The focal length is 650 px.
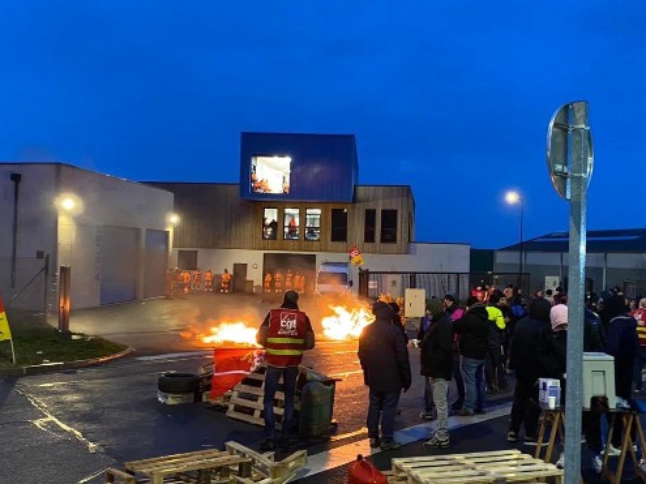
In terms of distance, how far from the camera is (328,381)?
917 cm

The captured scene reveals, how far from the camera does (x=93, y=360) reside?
14839mm

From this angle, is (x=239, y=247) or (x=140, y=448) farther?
(x=239, y=247)

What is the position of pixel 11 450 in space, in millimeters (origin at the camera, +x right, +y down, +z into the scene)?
(-3797, 2541, 7867)

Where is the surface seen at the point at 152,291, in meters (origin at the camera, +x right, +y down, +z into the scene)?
(-8.78, 2.55, 33.21)

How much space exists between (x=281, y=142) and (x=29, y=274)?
23.1 metres

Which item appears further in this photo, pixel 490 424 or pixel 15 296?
pixel 15 296

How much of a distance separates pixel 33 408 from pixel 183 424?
2619 mm

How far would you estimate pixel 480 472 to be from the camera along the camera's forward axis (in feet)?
18.8

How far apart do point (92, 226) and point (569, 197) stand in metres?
24.7

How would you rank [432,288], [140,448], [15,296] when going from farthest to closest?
1. [432,288]
2. [15,296]
3. [140,448]

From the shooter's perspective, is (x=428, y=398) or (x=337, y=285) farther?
(x=337, y=285)

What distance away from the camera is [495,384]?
40.9 ft

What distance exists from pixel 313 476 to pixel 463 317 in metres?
3.89

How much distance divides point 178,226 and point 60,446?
125 ft

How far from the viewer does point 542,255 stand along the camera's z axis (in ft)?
202

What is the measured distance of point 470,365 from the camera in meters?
10.0

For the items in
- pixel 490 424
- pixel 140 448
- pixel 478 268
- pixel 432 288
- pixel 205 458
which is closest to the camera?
pixel 205 458

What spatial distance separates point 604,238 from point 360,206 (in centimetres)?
3465

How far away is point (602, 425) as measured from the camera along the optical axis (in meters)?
7.61

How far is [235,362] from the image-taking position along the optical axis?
1025 centimetres

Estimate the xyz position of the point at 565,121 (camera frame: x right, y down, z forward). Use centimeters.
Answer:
(176, -87, 469)

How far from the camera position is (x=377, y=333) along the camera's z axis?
8.37m
